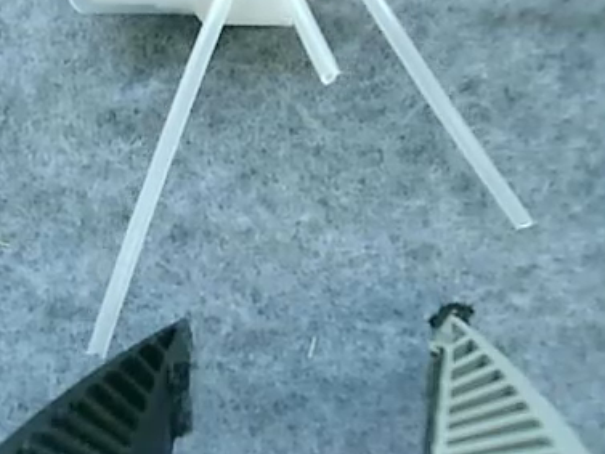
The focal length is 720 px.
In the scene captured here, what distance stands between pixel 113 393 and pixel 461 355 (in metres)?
0.053

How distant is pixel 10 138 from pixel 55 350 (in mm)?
44

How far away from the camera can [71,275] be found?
13.9 centimetres

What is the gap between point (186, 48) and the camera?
0.138 meters

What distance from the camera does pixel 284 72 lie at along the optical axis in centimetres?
13.6

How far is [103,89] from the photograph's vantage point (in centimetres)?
14.0

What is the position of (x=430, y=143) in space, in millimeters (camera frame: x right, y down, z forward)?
(22, -15, 132)

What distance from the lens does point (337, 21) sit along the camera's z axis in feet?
0.444

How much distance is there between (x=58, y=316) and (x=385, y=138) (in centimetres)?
7.1

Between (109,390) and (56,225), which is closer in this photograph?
(109,390)

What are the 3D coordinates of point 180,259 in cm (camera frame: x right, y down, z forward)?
(-2.3, 0.6, 13.6)

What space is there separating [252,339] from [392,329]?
0.083 feet

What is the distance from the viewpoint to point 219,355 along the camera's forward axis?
134 mm

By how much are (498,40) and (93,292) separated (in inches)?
3.43

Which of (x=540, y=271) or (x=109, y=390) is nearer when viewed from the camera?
(x=109, y=390)

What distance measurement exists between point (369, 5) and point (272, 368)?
0.225ft

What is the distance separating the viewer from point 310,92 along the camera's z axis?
135 millimetres

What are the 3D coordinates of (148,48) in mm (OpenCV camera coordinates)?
(-30, -35, 139)

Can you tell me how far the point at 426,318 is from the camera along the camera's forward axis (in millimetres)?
130

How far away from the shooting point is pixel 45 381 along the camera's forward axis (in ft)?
0.453

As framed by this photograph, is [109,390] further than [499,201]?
No
